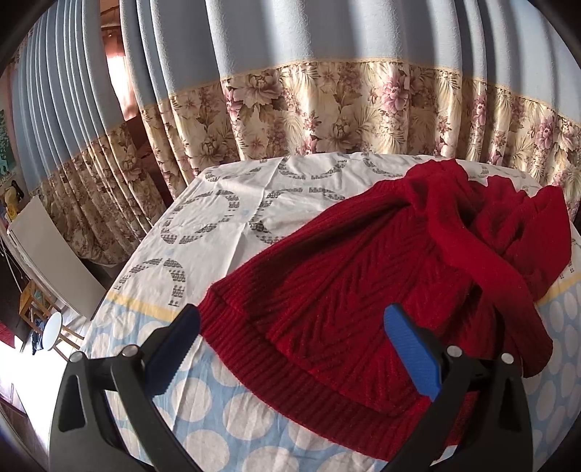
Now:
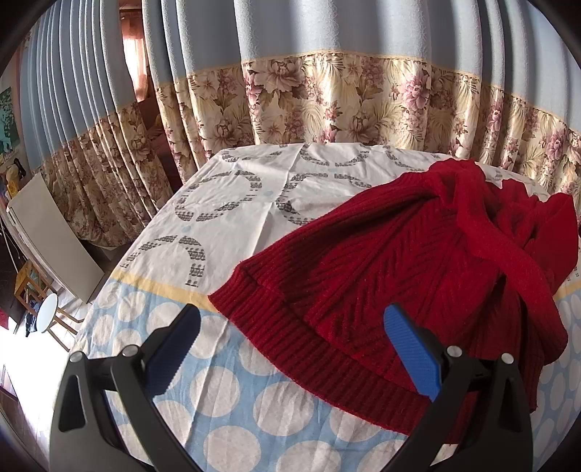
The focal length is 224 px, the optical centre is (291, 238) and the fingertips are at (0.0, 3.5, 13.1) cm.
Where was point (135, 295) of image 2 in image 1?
[127, 315]
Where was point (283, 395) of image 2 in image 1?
[248, 404]
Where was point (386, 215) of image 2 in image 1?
[354, 229]
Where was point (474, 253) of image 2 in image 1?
[447, 262]
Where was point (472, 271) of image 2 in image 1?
[442, 282]
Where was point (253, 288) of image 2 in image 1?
[222, 308]
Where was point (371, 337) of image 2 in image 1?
[328, 354]
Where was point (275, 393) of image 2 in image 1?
[241, 402]
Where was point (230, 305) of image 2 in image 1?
[203, 324]
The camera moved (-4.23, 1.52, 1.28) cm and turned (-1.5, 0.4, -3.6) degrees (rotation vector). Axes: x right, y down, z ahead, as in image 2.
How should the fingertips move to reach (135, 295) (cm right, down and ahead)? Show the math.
In image 1: (127, 315)
Lens distortion: too large to triangulate
Estimated depth ≈ 22.9 cm
Right of the camera ≈ -19.9 cm
Down from the camera ≈ 7.3 cm
Offset = (right, down, depth) − fingertips = (-19.9, 7.3, 22.9) − (0.0, 3.5, 13.1) = (-19.9, 3.8, 9.8) cm
Between the fingers? no
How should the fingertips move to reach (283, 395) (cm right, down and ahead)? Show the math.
In image 1: (248, 404)
Lens distortion: too large to triangulate
Estimated depth ≈ 14.6 cm
Right of the camera ≈ -0.6 cm
Down from the camera ≈ 12.4 cm
Offset = (right, down, depth) − fingertips = (-0.6, 12.4, 14.6) − (0.0, 3.5, 13.1) = (-0.6, 8.9, 1.5) cm
Between the fingers? no
